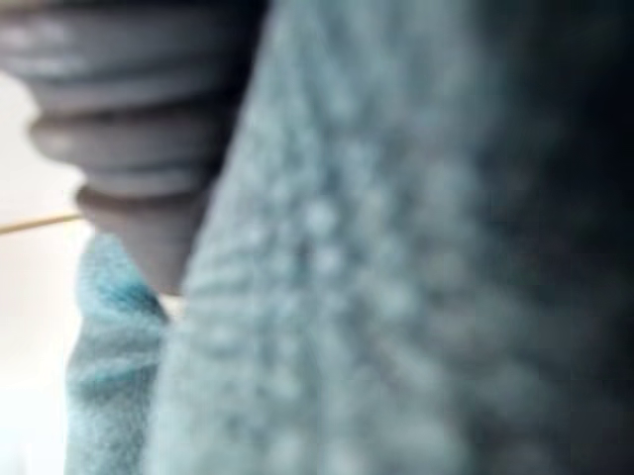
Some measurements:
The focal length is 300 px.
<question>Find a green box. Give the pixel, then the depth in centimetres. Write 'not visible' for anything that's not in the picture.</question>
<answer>not visible</answer>
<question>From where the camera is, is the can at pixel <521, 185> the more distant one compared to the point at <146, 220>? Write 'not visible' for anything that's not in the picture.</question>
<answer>not visible</answer>
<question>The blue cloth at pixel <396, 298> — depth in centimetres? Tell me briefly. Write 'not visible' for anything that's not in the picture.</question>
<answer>Close to 4.2 centimeters.</answer>
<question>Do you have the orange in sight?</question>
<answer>No.</answer>
